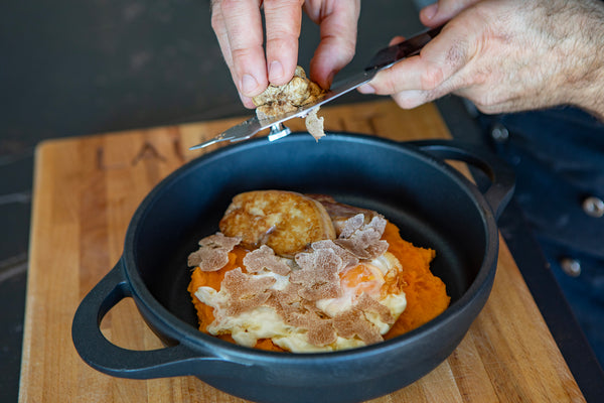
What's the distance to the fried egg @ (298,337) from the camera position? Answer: 47 centimeters
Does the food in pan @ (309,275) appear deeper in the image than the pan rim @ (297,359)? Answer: Yes
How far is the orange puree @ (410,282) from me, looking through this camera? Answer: 51 centimeters
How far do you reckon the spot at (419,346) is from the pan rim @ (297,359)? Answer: 7 centimeters
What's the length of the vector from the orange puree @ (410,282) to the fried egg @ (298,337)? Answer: 8 centimeters
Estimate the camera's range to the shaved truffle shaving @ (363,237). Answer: 51 centimeters
